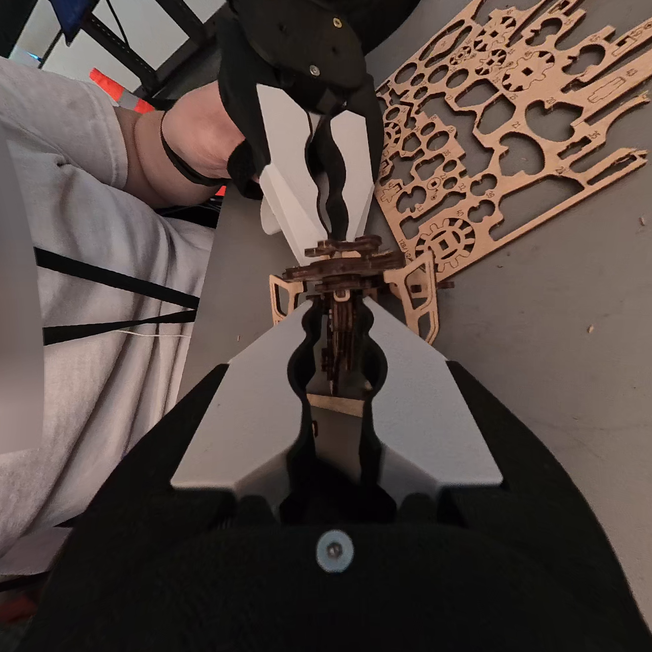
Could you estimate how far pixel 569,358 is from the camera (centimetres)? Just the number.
11.9
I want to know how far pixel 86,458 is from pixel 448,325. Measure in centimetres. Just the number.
29.6
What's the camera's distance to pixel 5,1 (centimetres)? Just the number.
135.4
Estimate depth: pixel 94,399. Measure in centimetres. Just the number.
26.1
